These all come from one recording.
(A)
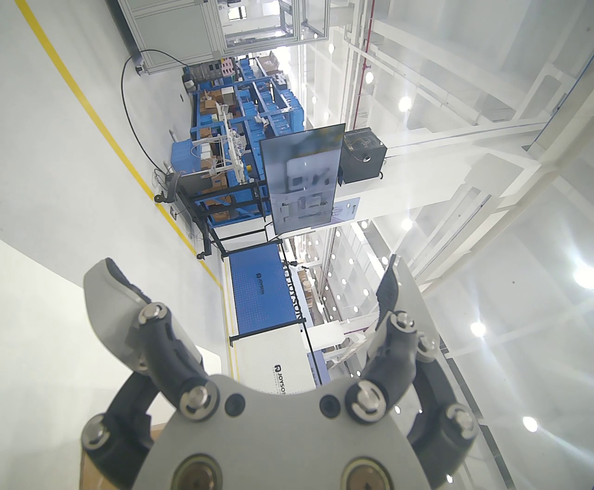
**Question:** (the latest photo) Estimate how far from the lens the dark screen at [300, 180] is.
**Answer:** 2.53 m

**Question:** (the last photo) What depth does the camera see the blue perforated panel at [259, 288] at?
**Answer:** 3.69 m

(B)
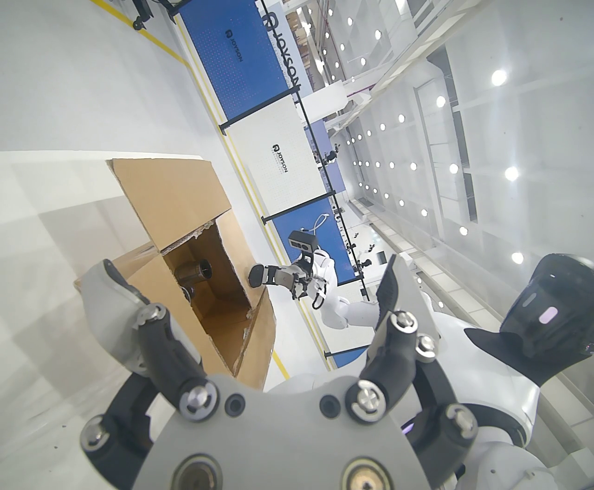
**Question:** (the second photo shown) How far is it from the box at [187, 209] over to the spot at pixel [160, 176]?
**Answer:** 0.06 m

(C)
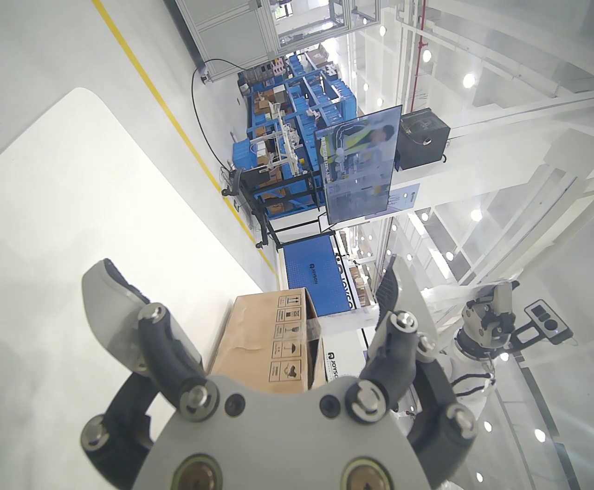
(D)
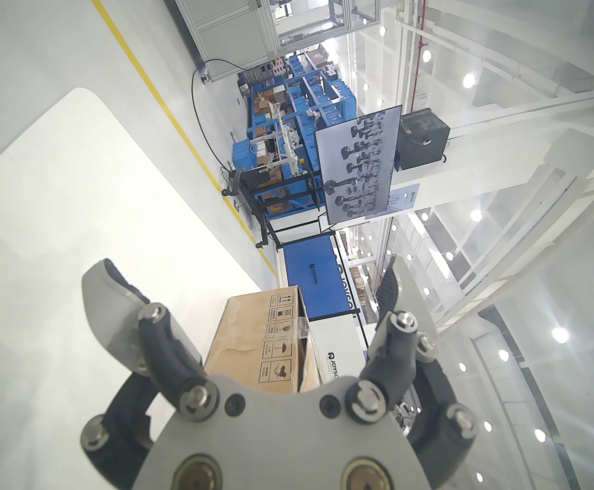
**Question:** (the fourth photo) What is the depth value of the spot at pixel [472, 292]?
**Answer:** 4.63 m

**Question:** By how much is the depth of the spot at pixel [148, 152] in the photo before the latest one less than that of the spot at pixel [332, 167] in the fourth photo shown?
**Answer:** 1.14 m

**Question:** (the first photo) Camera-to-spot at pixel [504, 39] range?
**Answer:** 2.74 m

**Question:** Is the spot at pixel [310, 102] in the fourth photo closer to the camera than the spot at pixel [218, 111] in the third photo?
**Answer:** No

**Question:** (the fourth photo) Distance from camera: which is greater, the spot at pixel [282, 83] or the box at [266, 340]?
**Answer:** The spot at pixel [282, 83]

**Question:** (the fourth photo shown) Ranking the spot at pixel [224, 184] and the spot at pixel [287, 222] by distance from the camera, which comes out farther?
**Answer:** The spot at pixel [287, 222]

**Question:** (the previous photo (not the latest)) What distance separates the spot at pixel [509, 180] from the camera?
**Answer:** 3.27 m

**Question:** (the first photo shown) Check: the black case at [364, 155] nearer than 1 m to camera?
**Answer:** No

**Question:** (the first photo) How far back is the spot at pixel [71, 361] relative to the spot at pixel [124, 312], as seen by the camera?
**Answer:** 0.19 m

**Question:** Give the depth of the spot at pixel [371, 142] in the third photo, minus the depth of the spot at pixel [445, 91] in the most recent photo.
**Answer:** -1.82 m

